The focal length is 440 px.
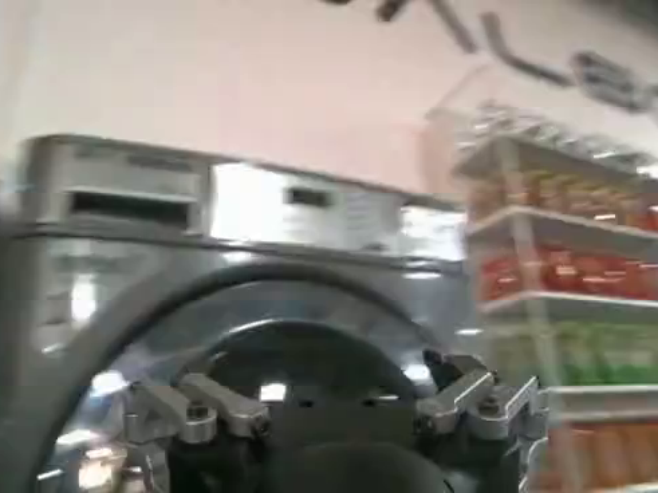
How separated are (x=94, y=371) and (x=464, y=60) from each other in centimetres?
220.8

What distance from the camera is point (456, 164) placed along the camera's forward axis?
1763 mm

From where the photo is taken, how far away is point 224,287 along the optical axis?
55.0 cm

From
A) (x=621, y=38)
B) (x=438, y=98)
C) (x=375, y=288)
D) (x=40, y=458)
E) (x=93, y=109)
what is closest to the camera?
(x=40, y=458)

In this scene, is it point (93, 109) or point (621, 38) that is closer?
point (93, 109)

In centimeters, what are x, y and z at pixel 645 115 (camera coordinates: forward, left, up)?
(266.9, -187.1, 77.2)

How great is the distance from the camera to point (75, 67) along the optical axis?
1394mm

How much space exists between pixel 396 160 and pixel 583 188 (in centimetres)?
75.3

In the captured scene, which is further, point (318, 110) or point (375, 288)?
point (318, 110)

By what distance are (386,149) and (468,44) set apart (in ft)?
2.85

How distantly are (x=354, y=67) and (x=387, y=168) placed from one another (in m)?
0.47

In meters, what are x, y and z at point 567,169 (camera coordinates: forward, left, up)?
(1.740, -0.925, 0.298)

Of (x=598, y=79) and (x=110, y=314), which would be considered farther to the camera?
(x=598, y=79)

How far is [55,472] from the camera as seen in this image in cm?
42.9

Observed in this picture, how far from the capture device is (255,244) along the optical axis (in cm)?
56.8

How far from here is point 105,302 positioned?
0.50m

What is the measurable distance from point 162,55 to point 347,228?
128.4cm

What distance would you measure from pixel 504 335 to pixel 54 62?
1791 mm

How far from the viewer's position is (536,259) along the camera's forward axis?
1.62 metres

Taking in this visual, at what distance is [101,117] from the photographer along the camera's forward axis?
54.40 inches

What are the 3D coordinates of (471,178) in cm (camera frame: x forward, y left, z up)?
(179.3, -56.9, 27.1)

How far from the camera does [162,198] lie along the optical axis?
0.56m

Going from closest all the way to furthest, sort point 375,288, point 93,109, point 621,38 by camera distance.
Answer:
point 375,288 < point 93,109 < point 621,38
